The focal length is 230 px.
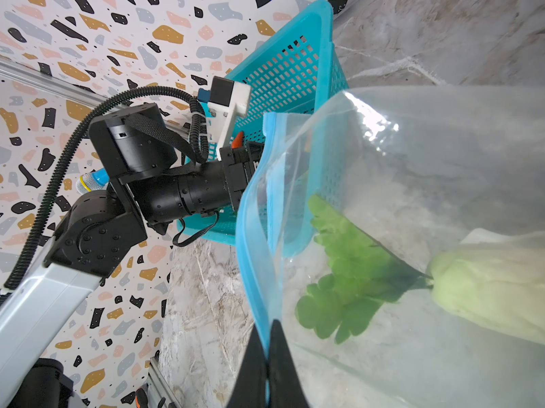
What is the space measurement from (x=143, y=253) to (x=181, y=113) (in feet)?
1.454

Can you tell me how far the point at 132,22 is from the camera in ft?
1.412

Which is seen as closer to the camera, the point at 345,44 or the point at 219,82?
the point at 219,82

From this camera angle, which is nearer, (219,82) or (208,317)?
(219,82)

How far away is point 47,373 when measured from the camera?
0.990 feet

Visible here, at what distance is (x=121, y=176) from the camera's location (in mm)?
220

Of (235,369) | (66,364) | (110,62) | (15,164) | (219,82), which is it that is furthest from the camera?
(66,364)

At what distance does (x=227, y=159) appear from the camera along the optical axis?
0.233m

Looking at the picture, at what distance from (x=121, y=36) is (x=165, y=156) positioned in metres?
0.414

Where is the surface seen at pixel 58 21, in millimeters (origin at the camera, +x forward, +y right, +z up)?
(437, -423, 338)

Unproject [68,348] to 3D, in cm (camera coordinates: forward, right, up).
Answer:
(61.8, -56.0, -37.2)

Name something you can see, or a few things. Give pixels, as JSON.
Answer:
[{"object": "zipper", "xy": [252, 254]}, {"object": "zip-top bag", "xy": [439, 159]}]

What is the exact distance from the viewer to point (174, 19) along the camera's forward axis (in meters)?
0.418

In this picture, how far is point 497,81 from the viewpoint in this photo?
208mm

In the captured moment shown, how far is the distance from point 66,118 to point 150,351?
0.712 meters

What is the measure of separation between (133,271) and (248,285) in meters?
0.790

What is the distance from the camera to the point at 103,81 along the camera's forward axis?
0.602 meters

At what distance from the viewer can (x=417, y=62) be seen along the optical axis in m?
0.261
